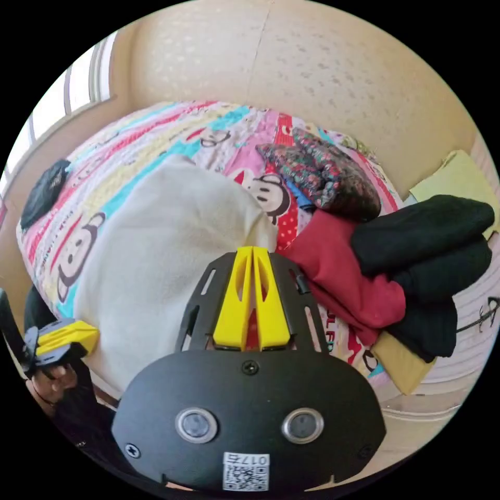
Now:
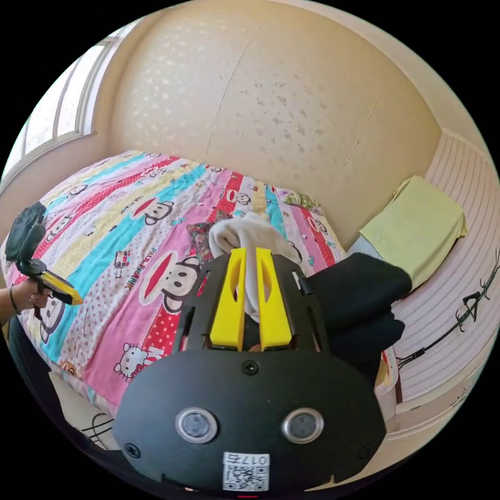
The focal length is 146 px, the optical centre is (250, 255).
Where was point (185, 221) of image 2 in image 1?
[249, 144]
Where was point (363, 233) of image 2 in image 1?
[414, 193]
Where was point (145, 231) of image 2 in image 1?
[203, 152]
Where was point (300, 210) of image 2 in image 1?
[357, 154]
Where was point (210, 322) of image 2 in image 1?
on the gripper
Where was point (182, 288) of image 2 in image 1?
[267, 203]
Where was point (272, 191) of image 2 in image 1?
[324, 133]
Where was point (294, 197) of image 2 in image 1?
[349, 140]
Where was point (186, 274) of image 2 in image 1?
[268, 190]
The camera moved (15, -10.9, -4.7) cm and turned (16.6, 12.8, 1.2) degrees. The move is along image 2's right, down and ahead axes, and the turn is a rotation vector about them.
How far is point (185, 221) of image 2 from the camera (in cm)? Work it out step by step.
In image 1: (249, 144)
Lens distortion: too large to triangulate
Depth ≈ 55.4 cm
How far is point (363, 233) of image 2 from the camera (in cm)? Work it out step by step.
In image 1: (414, 193)
Lens distortion: too large to triangulate
Depth ≈ 146.9 cm
